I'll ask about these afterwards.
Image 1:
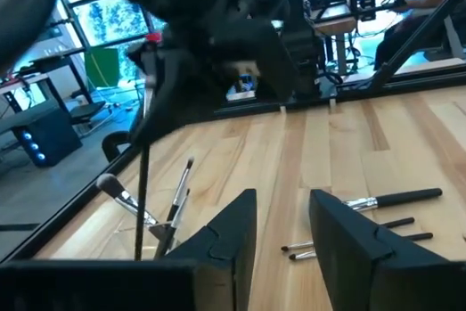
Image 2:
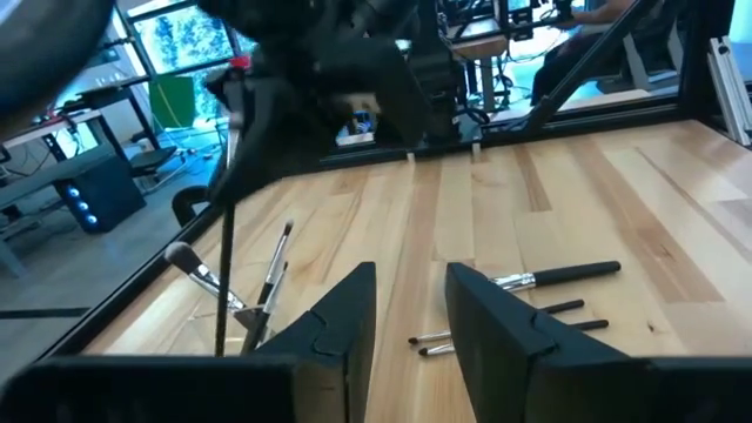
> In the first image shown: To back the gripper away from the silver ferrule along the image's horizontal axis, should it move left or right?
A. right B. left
B
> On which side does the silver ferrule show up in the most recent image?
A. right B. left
A
